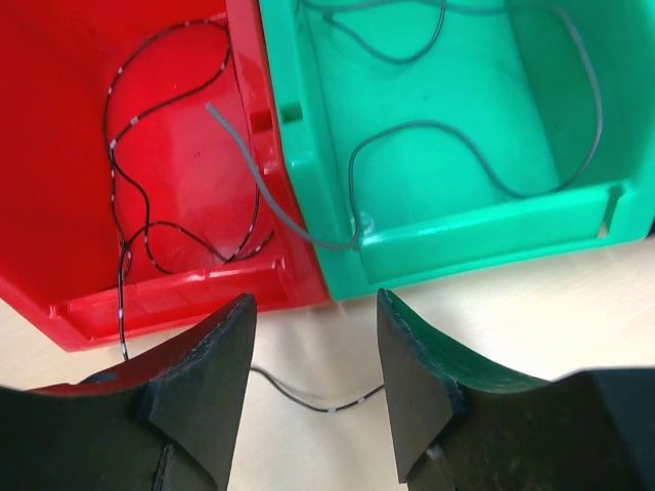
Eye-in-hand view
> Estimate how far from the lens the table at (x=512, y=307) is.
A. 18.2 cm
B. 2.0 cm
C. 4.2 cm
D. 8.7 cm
A. 18.2 cm
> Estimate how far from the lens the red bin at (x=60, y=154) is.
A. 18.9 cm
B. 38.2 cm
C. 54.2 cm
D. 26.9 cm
A. 18.9 cm
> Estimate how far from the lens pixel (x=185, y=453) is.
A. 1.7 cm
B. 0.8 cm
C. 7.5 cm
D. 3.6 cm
C. 7.5 cm
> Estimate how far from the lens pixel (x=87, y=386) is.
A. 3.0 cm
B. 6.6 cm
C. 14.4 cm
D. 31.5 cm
B. 6.6 cm
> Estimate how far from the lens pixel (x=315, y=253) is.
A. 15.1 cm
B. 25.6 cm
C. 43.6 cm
A. 15.1 cm
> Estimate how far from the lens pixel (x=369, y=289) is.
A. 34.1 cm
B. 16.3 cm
B. 16.3 cm
